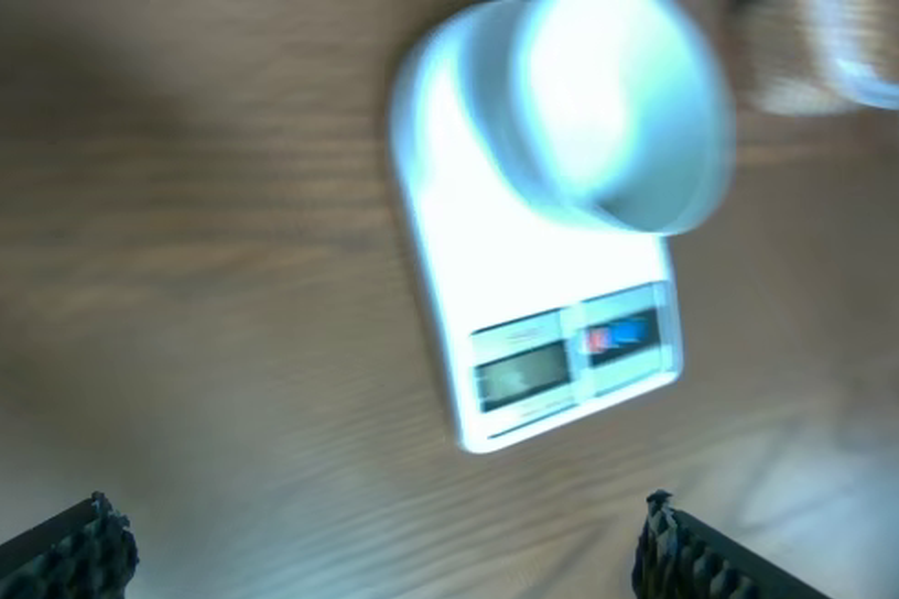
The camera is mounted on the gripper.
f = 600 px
Q: What forward distance along the tool axis separates the fingertips from the display at (x=528, y=374) in inches? Roughly is fine. Digits only.
A: 8
Q: What forward distance along the tool axis separates the fingertips from the scale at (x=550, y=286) in inches? Roughly is fine. Digits only.
A: 9
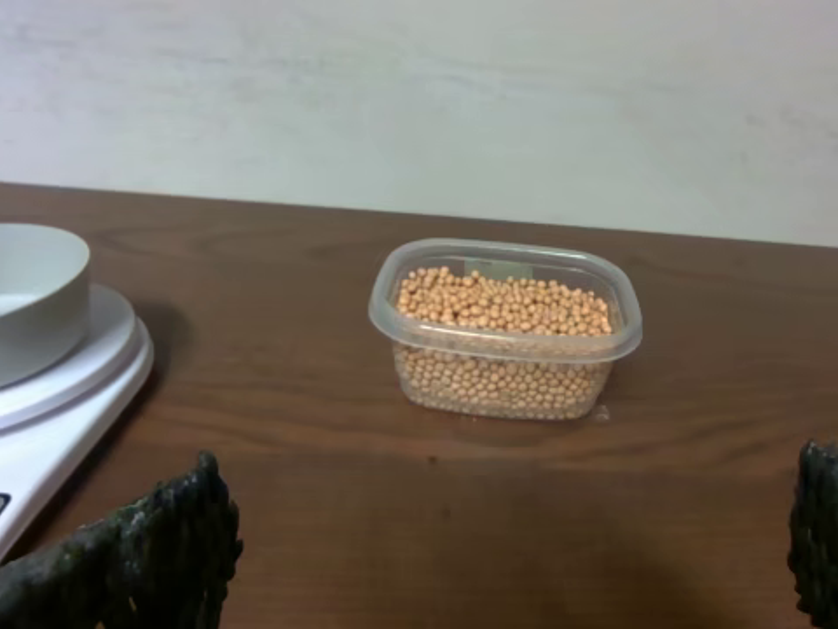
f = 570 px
Q: What forward distance along the tool axis separates the fingertips from the scale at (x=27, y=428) in inches? Roughly is fine. Digits only.
A: 6
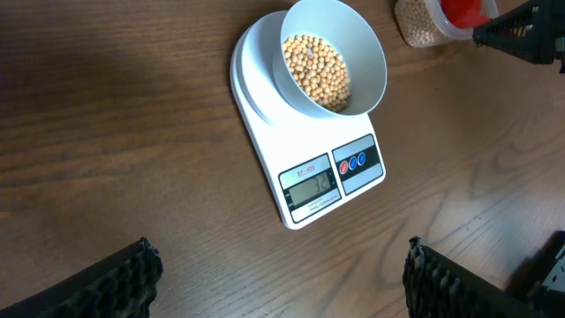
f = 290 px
Q: What forward distance along the tool axis separates the fingertips from the scale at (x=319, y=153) in inches? Roughly is fine. Digits only.
A: 8
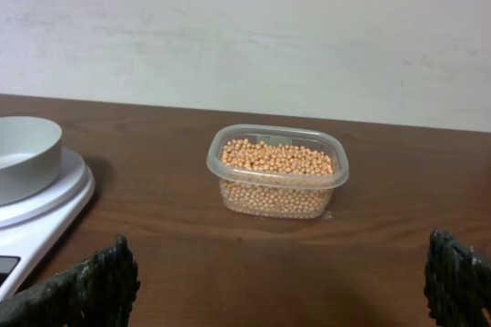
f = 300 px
Q: What forward distance along the tool axis separates the fingertips from the scale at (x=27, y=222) in inches? Roughly is fine. Digits only.
A: 6
